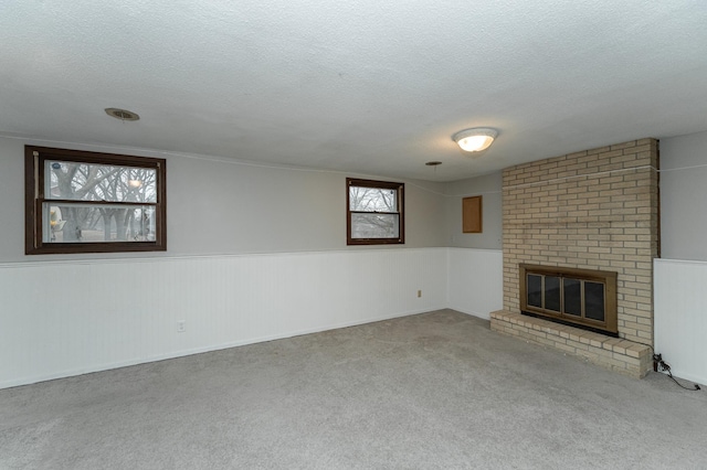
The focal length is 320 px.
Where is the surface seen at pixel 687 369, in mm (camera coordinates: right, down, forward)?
(3173, 1274, 3021)

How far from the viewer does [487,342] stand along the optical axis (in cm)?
399

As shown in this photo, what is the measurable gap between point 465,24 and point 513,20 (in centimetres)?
20

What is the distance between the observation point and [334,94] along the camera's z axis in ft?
7.07

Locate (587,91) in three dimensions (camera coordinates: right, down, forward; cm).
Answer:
(156, -96, 212)

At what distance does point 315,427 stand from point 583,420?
1962 mm

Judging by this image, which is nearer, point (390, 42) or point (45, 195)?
point (390, 42)

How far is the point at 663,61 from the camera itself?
1.76 m

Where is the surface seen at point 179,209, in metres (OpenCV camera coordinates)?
(-2.03, -0.30, 3.71)

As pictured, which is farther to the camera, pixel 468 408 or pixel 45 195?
pixel 45 195

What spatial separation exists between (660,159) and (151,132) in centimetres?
504

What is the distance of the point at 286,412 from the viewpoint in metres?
2.49

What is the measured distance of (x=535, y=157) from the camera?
400cm

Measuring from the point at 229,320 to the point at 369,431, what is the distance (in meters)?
2.41

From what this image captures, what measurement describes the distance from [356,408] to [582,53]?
2.76 m

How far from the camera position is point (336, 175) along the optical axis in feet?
15.6

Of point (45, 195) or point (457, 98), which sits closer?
point (457, 98)

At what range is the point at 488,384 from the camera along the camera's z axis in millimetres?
2895

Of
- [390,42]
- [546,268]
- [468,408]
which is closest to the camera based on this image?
[390,42]

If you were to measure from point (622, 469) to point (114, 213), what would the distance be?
476 centimetres

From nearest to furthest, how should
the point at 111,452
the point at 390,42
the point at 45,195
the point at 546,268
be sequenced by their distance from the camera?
the point at 390,42 → the point at 111,452 → the point at 45,195 → the point at 546,268

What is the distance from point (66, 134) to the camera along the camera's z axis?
2959 millimetres

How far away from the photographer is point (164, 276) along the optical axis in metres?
3.60
